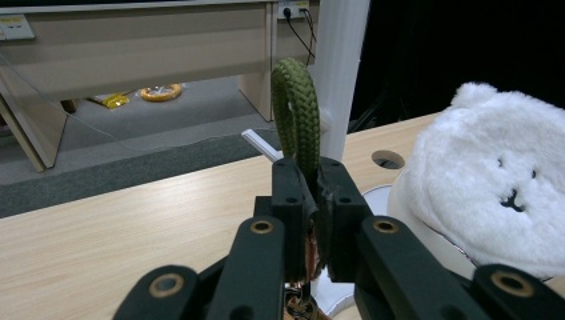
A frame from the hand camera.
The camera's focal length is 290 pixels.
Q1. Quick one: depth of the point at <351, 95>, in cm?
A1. roughly 13.7 centimeters

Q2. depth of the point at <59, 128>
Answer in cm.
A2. roughly 165.3 centimeters

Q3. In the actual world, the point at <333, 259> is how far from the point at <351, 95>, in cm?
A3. roughly 8.2 centimeters

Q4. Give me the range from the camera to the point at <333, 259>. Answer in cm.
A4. roughly 8.3 centimeters

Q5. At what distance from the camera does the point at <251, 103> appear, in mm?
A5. roughly 2150 millimeters

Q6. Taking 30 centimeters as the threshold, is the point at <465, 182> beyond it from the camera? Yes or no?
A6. no

